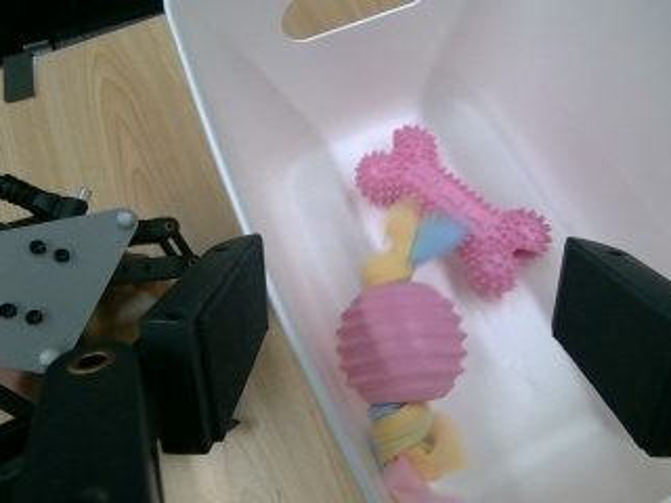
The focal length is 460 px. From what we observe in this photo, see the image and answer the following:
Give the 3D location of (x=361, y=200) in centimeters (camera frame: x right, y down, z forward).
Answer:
(1.7, -3.3, 29.1)

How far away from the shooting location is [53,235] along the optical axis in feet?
0.511

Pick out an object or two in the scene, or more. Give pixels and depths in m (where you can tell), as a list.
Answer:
- pink ribbed ball [401, 353]
- pink spiked bone toy [456, 210]: 0.253 m

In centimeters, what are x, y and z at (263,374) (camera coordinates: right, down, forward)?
(-4.0, 6.9, 26.1)

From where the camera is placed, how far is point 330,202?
0.960 ft

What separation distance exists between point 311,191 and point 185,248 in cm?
8.8

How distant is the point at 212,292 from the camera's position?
0.078 m

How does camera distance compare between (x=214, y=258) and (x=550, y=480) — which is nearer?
(x=214, y=258)

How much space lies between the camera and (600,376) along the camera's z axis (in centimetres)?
8.1

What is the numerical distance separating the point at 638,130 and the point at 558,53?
59mm

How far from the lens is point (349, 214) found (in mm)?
288

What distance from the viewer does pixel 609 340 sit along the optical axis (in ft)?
0.258

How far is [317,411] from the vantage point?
25.0 cm

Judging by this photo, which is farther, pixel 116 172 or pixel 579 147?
pixel 116 172

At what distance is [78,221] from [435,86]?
23.2cm

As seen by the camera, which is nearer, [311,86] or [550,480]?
[550,480]

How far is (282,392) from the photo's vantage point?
0.256m

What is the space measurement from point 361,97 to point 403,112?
0.035m
